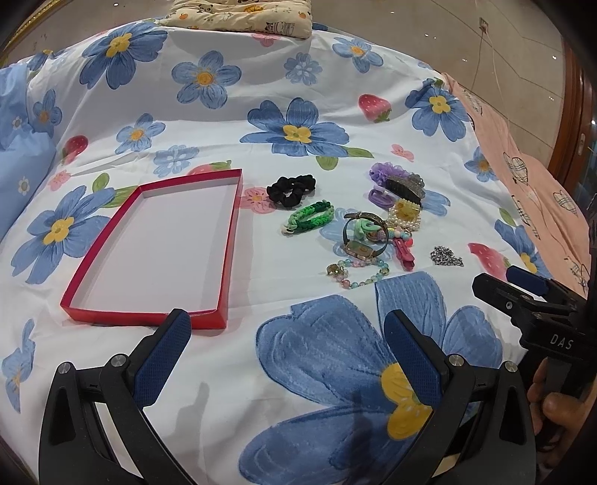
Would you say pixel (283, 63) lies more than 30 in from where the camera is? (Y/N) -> N
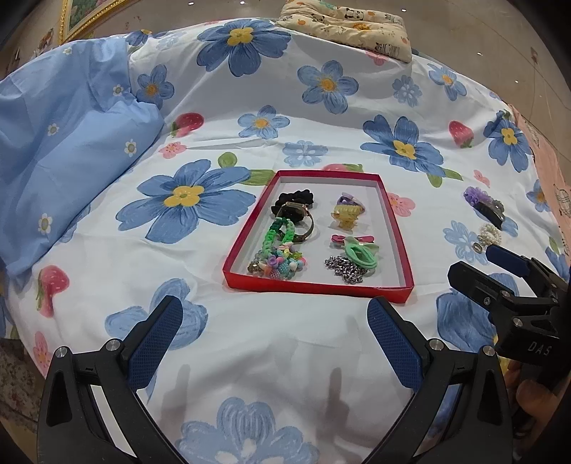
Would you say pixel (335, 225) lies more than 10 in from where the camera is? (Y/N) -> Y
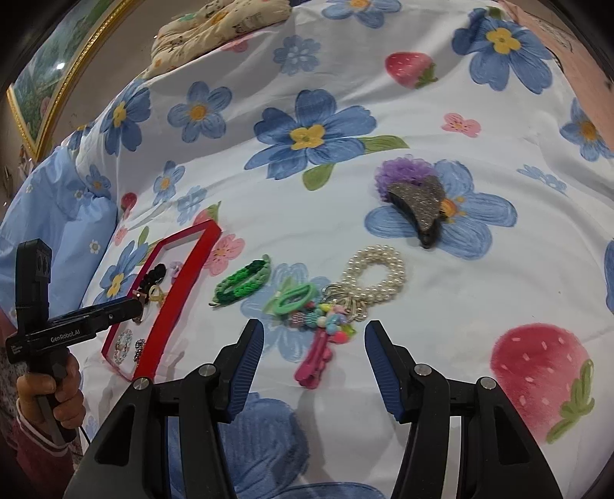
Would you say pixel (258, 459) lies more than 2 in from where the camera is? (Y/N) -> Y
